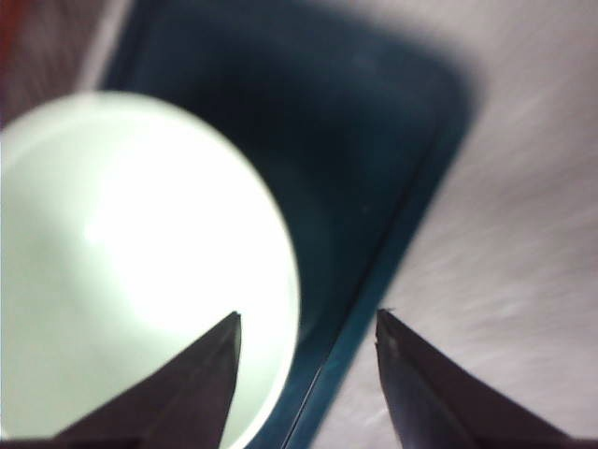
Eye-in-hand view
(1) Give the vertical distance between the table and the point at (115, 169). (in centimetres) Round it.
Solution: It's 4 centimetres up.
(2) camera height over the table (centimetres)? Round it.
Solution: It's 20 centimetres up.
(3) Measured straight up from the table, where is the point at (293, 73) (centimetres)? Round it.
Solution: Its height is 0 centimetres.
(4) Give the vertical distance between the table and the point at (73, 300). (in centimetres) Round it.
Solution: It's 3 centimetres up.
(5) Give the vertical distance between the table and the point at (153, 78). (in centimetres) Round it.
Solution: It's 0 centimetres up.
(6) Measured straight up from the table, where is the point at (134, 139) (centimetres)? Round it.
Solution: It's 5 centimetres up.
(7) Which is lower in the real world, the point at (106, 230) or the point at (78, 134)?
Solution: It's the point at (106, 230).
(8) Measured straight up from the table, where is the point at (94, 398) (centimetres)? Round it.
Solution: It's 3 centimetres up.
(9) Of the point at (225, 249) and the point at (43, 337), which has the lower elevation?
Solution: The point at (225, 249) is lower.
